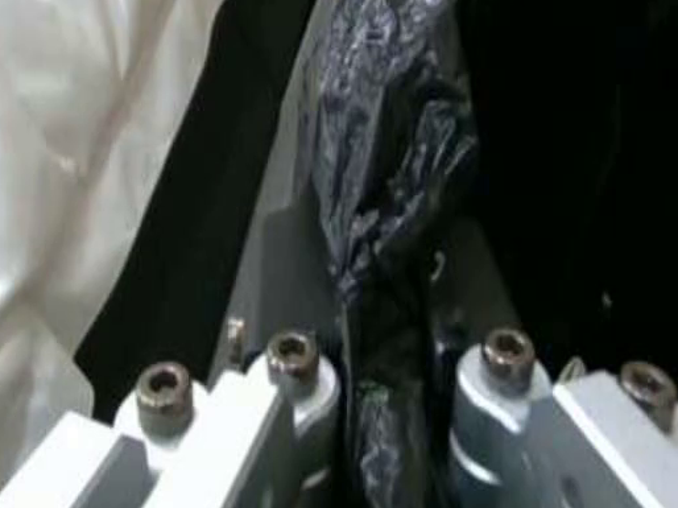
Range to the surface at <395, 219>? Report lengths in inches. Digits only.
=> 4.4
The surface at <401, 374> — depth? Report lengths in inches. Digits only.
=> 4.2
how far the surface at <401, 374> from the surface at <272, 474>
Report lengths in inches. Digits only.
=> 1.1
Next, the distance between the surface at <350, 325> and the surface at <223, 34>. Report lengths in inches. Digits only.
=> 17.6
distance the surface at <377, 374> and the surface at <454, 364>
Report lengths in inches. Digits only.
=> 0.5
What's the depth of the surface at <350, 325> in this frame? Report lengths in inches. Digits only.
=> 4.2
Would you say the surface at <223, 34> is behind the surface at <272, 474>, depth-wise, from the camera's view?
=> yes
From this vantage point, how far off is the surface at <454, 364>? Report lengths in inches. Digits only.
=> 4.1
